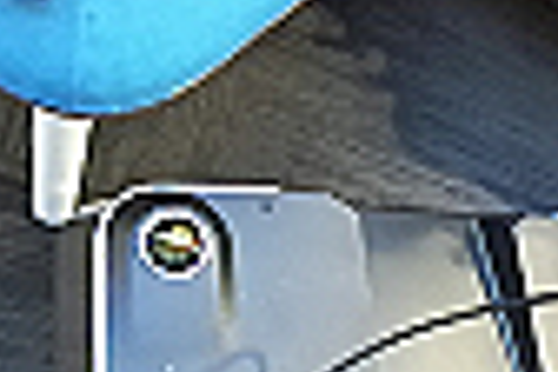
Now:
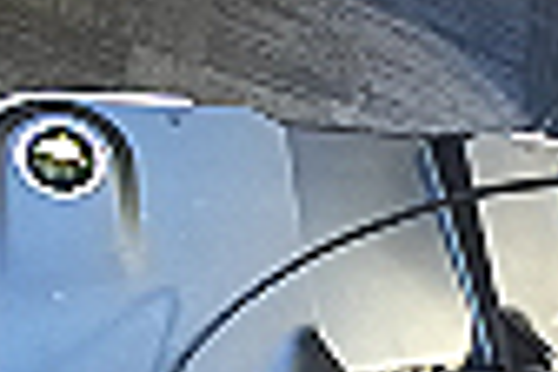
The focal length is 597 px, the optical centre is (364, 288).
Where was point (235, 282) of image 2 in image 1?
[317, 358]
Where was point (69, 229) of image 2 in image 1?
[179, 306]
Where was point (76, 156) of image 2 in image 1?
[188, 242]
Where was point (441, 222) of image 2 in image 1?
[491, 297]
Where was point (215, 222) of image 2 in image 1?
[300, 300]
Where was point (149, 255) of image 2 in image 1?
[244, 330]
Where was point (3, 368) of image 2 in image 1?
out of view
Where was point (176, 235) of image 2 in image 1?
[266, 312]
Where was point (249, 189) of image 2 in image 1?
[328, 270]
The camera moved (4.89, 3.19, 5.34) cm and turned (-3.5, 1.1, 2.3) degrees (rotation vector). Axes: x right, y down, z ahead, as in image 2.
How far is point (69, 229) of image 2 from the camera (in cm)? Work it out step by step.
In image 1: (179, 306)
Lens distortion: small
Corrected for the turn = (179, 306) rotated by (3.5, -1.1, -2.3) degrees = (167, 277)
Disparity in x = 167 - 69 = 98 px
Pixels from centre = 167 - 364 = -197 px
Depth = (focal length * move right - pixels from centre * move ahead) / disparity = (597 * 4.89 - (-197) * 5.34) / 98 = (2919.33 - (-1051.98)) / 98 = 3971.31 / 98 = 40.5 cm
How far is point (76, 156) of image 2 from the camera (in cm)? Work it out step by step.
In image 1: (188, 242)
Lens distortion: small
Corrected for the turn = (188, 242) rotated by (3.5, -1.1, -2.3) degrees = (172, 212)
Disparity in x = 172 - 76 = 96 px
Pixels from centre = 172 - 364 = -192 px
Depth = (focal length * move right - pixels from centre * move ahead) / disparity = (597 * 4.89 - (-192) * 5.34) / 96 = (2919.33 - (-1025.28)) / 96 = 3944.61 / 96 = 41.1 cm
